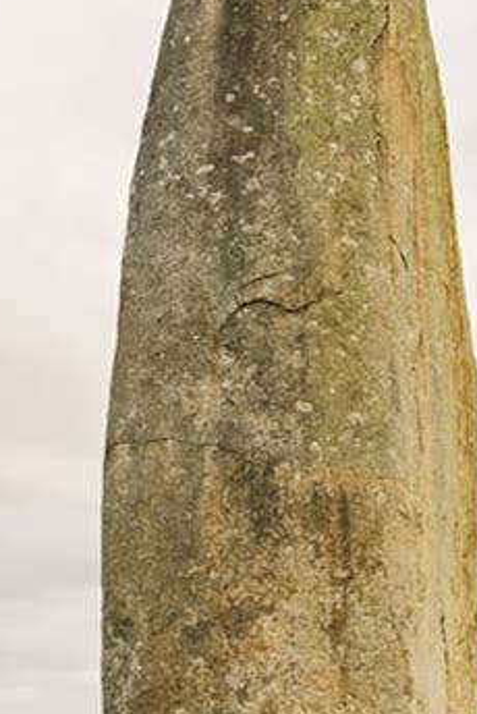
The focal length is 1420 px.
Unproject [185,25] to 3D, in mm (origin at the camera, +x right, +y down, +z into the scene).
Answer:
(-402, -2498, 10976)

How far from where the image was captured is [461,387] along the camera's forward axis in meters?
11.5

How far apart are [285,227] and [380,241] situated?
69cm

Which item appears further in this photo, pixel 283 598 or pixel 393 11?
pixel 393 11

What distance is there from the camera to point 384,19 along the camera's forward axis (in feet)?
35.4

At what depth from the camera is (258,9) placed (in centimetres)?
1068

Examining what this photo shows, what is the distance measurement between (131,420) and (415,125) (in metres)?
3.20

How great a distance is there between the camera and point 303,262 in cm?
980

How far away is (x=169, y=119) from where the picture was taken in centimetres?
1073

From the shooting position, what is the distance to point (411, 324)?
33.1 ft

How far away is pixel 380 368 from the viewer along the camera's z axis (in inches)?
380

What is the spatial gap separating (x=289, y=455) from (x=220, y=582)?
3.12 ft

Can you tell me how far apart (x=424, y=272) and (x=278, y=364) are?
1.72m

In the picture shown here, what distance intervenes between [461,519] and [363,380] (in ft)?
6.99

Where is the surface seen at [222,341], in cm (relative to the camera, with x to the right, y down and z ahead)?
(-11, -11, 982)

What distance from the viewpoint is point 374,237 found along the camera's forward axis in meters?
10.0

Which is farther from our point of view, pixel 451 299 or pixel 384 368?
pixel 451 299

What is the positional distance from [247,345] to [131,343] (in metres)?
0.98

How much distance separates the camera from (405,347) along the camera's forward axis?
9907mm

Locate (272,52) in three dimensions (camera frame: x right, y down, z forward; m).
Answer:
(0.25, -2.19, 10.48)

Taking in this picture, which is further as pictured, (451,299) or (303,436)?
(451,299)
